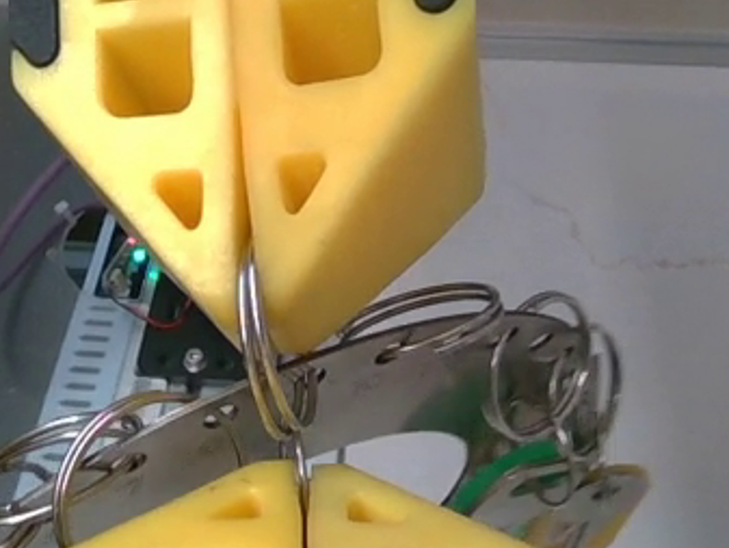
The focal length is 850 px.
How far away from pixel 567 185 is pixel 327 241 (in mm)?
533

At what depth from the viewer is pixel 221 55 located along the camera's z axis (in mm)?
84

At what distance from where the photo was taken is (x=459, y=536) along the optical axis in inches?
3.06

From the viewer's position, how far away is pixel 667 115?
2.088ft

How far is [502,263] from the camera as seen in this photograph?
0.551m

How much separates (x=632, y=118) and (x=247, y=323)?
602mm

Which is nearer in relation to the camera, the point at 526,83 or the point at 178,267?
the point at 178,267

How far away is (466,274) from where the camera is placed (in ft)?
1.788

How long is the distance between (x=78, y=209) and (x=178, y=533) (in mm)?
520

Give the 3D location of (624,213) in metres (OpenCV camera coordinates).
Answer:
(0.172, -0.041, 0.578)

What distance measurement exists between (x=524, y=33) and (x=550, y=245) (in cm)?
25.8

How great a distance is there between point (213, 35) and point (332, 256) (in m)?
0.026

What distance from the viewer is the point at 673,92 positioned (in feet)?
2.138

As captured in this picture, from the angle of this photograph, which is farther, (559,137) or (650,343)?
(559,137)

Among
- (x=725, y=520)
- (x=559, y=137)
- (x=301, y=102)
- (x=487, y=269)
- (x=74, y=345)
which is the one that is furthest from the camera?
(x=559, y=137)

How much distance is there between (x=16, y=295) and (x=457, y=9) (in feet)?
1.638

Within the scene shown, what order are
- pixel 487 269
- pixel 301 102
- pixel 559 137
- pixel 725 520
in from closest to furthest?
pixel 301 102 < pixel 725 520 < pixel 487 269 < pixel 559 137

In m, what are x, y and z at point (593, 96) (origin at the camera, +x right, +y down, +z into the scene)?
(0.172, -0.135, 0.647)

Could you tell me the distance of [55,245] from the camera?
0.548 meters

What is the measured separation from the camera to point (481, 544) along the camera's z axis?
7.6 centimetres

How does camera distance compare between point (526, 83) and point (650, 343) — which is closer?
point (650, 343)

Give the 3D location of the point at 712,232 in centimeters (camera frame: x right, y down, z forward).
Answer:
(22.6, -2.8, 56.9)

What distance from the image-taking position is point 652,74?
66.4cm
